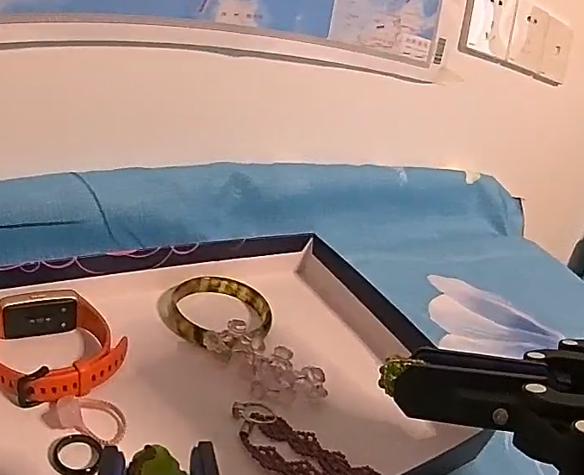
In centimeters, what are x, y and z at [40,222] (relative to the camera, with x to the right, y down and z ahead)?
(-16.4, -1.3, 32.3)

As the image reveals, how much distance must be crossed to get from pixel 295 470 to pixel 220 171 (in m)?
0.25

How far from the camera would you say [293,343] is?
30.9 centimetres

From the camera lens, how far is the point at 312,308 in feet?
1.14

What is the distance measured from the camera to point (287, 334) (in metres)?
0.31

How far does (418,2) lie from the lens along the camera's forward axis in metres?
0.46

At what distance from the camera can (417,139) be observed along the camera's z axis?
1.786 ft

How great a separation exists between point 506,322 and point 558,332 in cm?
6.3

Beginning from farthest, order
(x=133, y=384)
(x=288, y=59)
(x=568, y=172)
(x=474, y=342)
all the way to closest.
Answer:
(x=568, y=172), (x=288, y=59), (x=474, y=342), (x=133, y=384)

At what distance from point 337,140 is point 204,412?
1.007ft

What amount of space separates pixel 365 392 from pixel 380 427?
0.083 feet

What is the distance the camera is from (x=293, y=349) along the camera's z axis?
11.94 inches

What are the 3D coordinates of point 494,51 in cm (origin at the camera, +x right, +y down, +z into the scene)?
(23.9, -21.4, 54.9)

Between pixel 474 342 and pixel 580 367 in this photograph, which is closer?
pixel 580 367

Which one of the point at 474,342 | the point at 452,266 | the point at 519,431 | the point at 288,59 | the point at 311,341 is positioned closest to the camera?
the point at 519,431

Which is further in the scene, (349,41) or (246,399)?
(349,41)

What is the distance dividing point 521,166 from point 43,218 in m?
0.62

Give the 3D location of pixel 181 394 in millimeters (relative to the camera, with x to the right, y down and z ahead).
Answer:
(-53, 77, 247)

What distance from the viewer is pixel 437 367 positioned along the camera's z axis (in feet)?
0.55

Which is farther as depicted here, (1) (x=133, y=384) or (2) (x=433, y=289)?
(2) (x=433, y=289)

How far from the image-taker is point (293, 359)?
29.4cm

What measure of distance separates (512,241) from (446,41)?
9.01 inches

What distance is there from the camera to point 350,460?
0.785 feet
